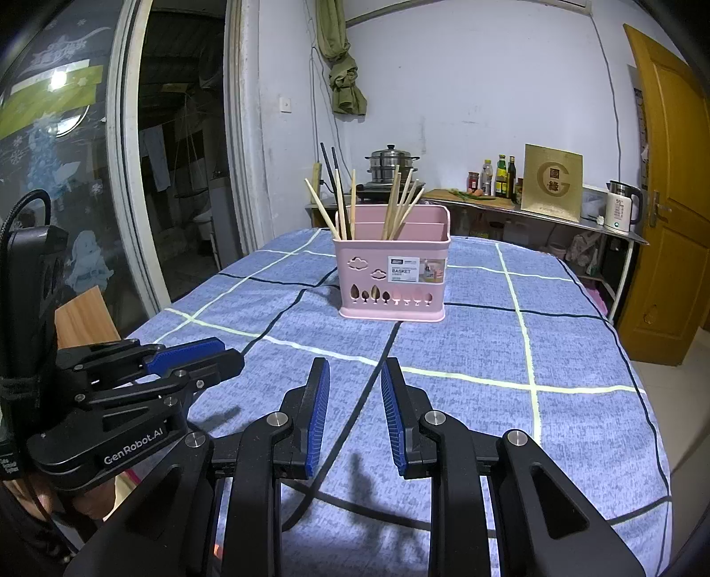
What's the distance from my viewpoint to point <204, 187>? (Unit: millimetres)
2606 millimetres
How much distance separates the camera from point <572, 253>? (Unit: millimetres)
1147 millimetres
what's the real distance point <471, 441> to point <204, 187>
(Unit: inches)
131.6 inches
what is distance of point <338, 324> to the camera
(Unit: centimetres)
35.8 centimetres
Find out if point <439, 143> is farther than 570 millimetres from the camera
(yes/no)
yes
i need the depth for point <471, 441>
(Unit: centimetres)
6.5 centimetres
